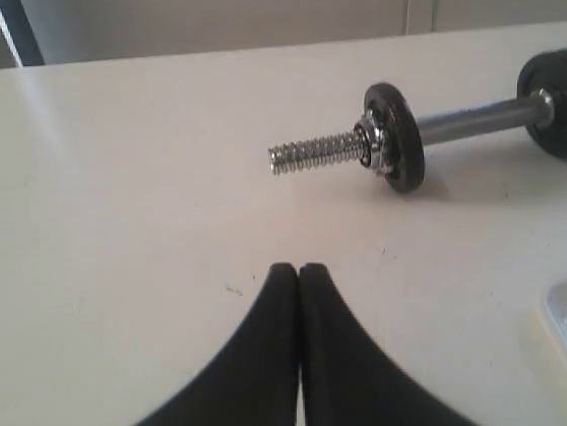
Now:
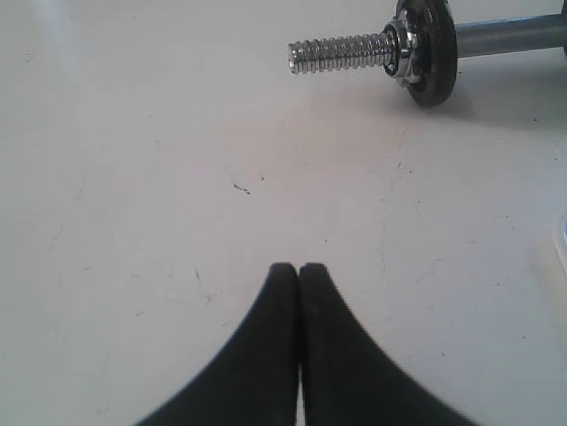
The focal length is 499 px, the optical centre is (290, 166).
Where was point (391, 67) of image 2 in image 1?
[366, 160]
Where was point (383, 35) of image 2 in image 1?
[354, 133]
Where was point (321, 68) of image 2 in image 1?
[300, 168]
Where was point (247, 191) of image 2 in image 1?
[239, 293]
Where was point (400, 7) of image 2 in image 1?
[367, 107]
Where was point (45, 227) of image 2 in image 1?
[44, 350]
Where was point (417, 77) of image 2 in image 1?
[389, 168]
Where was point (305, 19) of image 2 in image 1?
[285, 122]
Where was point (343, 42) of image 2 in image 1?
[318, 142]
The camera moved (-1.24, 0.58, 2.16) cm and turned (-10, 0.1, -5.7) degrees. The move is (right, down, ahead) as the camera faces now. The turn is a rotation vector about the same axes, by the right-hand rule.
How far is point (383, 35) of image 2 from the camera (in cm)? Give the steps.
Match in image 1: (354, 133)
Lens distortion: small
Corrected for the turn = (354, 133) rotated by (10, -0.1, 5.7) degrees = (362, 51)
Shift in x = 362 - 383 = -21 px
Pixels from centre = 362 - 290 = 72 px
Depth = (focal length · move right - pixels from centre · move ahead) / shift = (499 · (-1.24) - 72 · 2.16) / (-21) = (-618.76 - 155.52) / (-21) = -774.28 / (-21) = 36.9 cm
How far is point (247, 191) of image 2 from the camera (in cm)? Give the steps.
Match in image 1: (239, 293)
Lens distortion: small
Corrected for the turn = (239, 293) rotated by (10, -0.1, 5.7) degrees = (232, 198)
Shift in x = 232 - 247 = -15 px
Pixels from centre = 232 - 290 = -58 px
Depth = (focal length · move right - pixels from centre · move ahead) / shift = (499 · (-1.24) - (-58) · 2.16) / (-15) = (-618.76 - (-125.28)) / (-15) = -493.48 / (-15) = 32.9 cm
